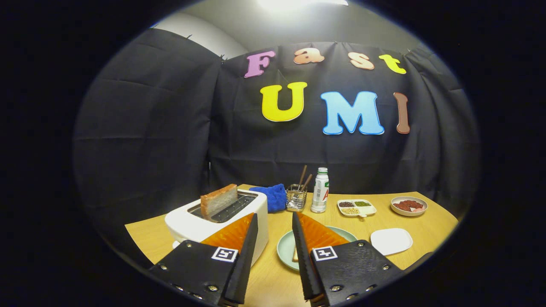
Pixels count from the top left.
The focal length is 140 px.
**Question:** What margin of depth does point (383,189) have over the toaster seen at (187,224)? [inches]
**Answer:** Approx. 18.0 in

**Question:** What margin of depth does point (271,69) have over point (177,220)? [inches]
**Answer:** Approx. 25.2 in

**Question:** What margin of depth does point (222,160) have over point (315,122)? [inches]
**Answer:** Approx. 8.4 in

